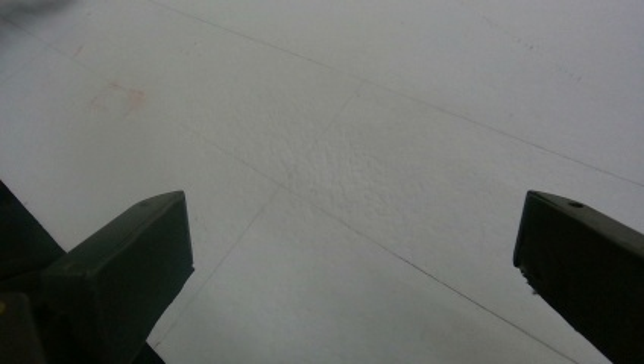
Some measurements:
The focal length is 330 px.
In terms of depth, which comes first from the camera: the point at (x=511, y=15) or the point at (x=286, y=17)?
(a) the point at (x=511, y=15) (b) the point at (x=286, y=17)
a
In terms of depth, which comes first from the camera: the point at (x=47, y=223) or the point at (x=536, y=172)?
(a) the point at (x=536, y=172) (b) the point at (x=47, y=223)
a
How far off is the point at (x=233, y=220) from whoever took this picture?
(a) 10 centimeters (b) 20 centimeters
b
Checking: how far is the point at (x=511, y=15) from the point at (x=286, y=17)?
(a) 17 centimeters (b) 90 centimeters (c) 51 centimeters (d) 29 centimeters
a
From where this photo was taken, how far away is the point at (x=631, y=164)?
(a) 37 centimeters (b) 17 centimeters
b
